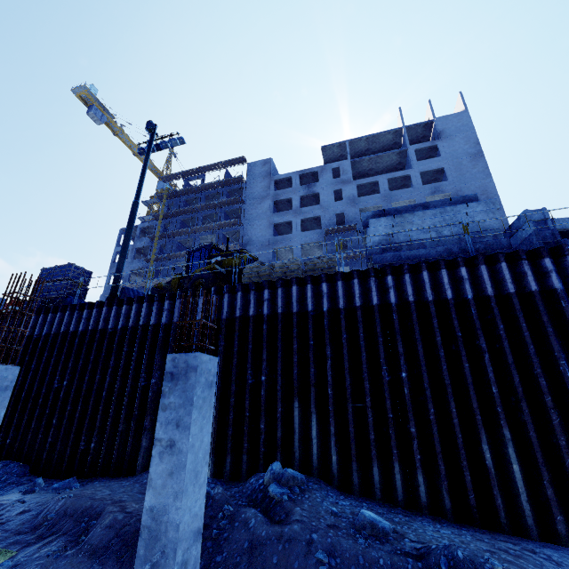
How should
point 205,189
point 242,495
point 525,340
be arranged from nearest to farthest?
point 242,495
point 525,340
point 205,189

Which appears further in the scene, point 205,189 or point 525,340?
point 205,189

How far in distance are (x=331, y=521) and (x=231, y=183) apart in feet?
151

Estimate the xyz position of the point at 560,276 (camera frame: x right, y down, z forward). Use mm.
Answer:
(7293, -200, 7516)

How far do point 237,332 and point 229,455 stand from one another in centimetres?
357

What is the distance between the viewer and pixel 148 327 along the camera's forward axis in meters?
10.8

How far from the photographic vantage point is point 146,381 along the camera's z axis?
32.4 feet

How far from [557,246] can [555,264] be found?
0.51 m

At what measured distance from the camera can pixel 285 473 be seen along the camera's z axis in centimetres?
650

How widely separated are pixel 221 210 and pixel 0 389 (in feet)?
135

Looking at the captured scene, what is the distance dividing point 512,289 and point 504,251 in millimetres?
1685

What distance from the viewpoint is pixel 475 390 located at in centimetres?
704

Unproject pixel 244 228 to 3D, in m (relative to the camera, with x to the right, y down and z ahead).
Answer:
(-5.82, -8.17, 41.84)

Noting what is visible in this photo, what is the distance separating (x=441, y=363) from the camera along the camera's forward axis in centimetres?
745

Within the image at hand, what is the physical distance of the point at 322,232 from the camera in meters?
37.8

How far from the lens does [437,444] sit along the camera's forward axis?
6836mm

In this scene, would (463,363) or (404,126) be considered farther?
(404,126)

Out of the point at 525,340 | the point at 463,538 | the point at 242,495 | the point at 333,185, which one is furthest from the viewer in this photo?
the point at 333,185

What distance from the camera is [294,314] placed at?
912 centimetres

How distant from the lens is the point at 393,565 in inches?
169

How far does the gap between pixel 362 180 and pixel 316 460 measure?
3815cm

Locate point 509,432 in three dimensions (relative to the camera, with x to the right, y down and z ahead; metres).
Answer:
(5.19, 3.41, 6.55)

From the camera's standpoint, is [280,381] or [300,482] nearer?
[300,482]
